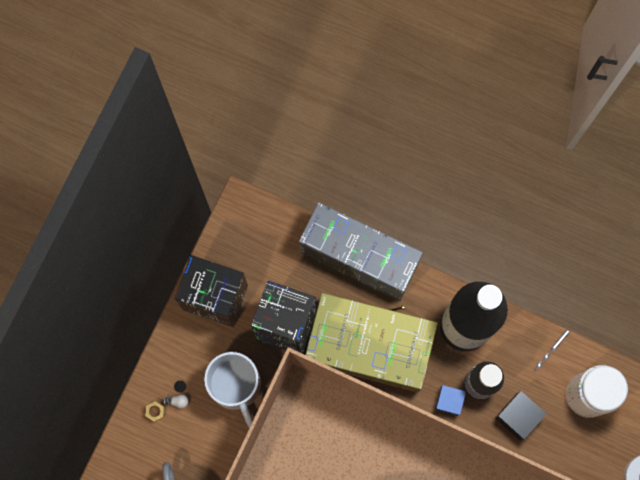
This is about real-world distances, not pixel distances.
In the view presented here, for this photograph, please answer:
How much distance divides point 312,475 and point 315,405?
0.333 ft

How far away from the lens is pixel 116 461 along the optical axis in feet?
6.492

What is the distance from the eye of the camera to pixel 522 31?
9.803 ft

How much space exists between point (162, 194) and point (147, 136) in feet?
0.856

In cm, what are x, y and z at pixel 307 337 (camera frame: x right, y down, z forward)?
(-1.8, 14.3, 198.3)

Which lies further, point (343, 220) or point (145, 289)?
point (145, 289)

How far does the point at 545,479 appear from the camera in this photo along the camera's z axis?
193.5cm

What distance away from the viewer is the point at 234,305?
1.932 metres

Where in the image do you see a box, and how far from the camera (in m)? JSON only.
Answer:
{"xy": [371, 342], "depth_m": 1.947}

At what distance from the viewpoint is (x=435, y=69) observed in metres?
2.972

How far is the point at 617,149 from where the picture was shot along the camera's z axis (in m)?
2.937

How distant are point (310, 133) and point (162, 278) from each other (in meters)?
0.703

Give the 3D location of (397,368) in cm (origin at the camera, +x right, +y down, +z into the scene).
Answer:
(11.1, 18.4, 194.0)

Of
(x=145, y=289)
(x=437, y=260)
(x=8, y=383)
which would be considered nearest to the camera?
(x=8, y=383)

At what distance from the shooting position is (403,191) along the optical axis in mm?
2921

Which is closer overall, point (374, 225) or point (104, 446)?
point (104, 446)

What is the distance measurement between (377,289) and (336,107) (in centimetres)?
101.0

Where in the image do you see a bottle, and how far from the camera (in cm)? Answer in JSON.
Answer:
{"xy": [483, 380], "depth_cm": 186.1}

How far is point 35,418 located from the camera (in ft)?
6.246
